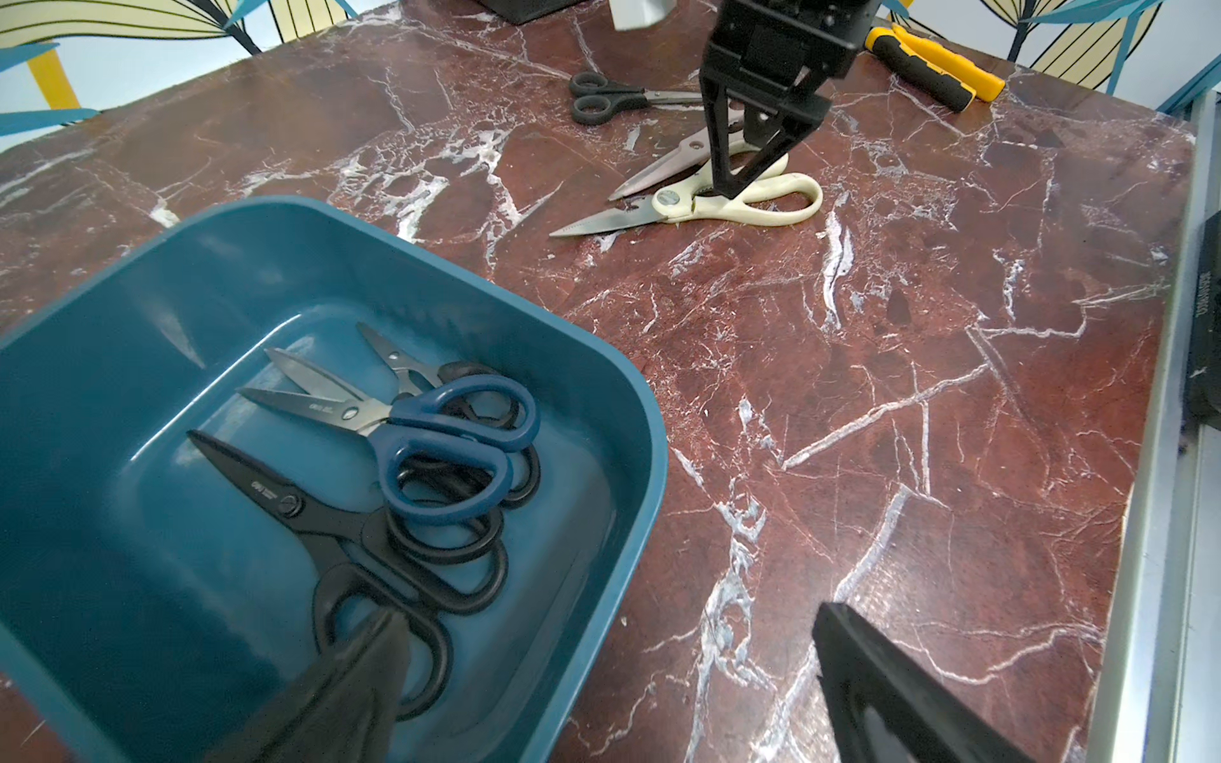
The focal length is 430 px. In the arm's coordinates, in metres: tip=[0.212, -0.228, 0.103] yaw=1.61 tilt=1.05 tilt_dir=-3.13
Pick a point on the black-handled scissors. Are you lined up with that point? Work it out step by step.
Black-handled scissors: at (604, 96)
Where the gripper would land if lowered vertically: (606, 631)
Offset right in the image ≈ 0.000 m
Offset up in the image ≈ 0.379 m
Image right, in the arm's axes = (cos(yaw), sin(yaw)) = (cos(1.61), sin(1.61)) = (-0.039, 0.999)
Image up, in the arm's axes = (-sin(yaw), cos(yaw)) = (-0.999, -0.039)
Move = offset right × image right + offset up × image up = 0.000 × (-0.039, 0.999) + 0.379 × (-0.999, -0.039) = (-0.379, -0.015) m
Goal = tip + move = (0.212, -0.228) + (-0.379, -0.015) = (-0.167, -0.243) m
Length of the move = √((-0.379)² + (-0.015)²) = 0.379 m
Lined up (within 0.02 m)? 0.379 ≥ 0.02, so no
